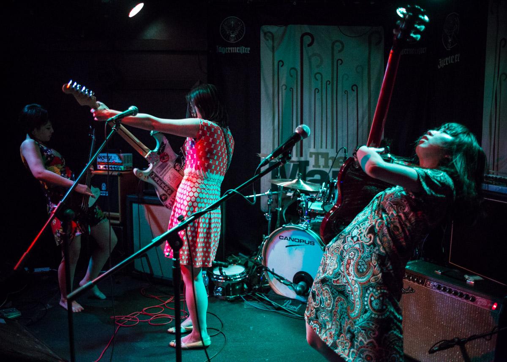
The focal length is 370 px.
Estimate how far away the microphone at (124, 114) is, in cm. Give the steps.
Edges: (106, 121), (138, 108)
Physical size across the view ≈ 17.4 cm
Size in the image = √((138 - 106)² + (121 - 108)²) = 35 px
Depth = focal length × physical size / size in the image = 370 × 17.4 / 35 = 183.9 cm
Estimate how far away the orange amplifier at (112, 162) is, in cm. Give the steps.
Edges: (96, 161), (132, 162)
Physical size across the view ≈ 40.9 cm
Size in the image = √((132 - 96)² + (162 - 161)²) = 36 px
Depth = focal length × physical size / size in the image = 370 × 40.9 / 36 = 420.4 cm
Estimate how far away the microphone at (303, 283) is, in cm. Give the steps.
Edges: (303, 271), (303, 296)
Physical size across the view ≈ 24.6 cm
Size in the image = 296 - 271 = 25 px
Depth = focal length × physical size / size in the image = 370 × 24.6 / 25 = 364.1 cm
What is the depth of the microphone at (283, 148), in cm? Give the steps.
Edges: (258, 167), (306, 125)
Physical size across the view ≈ 29.5 cm
Size in the image = √((306 - 258)² + (167 - 125)²) = 64 px
Depth = focal length × physical size / size in the image = 370 × 29.5 / 64 = 170.5 cm
